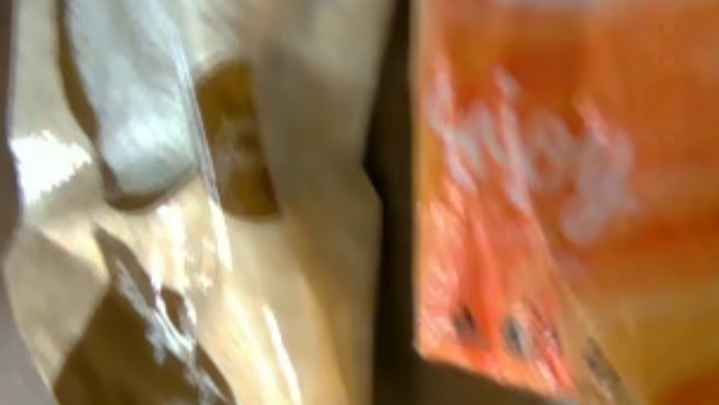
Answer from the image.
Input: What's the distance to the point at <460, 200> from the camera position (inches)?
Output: The camera is 3.7 in from the point at <460, 200>.
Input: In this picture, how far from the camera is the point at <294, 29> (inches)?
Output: It's about 4.8 in away.
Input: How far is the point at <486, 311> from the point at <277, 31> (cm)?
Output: About 5.4 cm apart.
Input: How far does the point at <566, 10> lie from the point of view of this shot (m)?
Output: Around 0.081 m.
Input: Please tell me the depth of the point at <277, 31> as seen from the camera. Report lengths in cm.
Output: 12.1 cm, roughly.
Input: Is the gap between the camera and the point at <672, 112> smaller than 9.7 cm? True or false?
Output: True.
